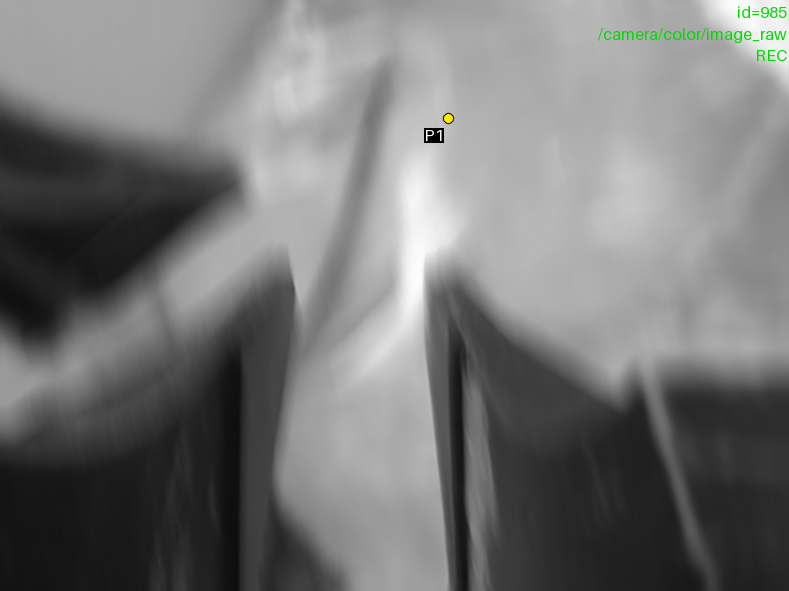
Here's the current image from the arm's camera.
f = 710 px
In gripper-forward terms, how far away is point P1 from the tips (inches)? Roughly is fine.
14 inches
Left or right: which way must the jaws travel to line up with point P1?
right
